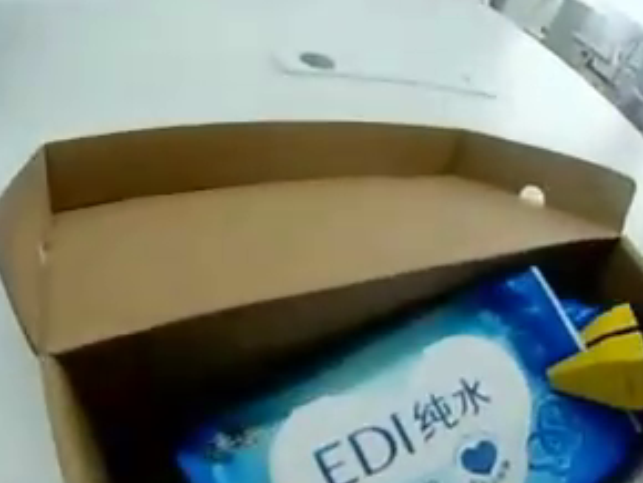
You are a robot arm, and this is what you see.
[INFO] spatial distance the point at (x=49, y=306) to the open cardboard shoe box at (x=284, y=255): 87 mm.
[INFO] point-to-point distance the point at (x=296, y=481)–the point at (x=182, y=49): 428 mm.
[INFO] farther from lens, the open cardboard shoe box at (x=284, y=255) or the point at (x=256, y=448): The open cardboard shoe box at (x=284, y=255).
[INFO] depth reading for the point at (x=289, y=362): 167 mm.
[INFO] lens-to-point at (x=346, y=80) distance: 466 mm.
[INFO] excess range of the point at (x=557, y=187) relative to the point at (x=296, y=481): 149 mm.
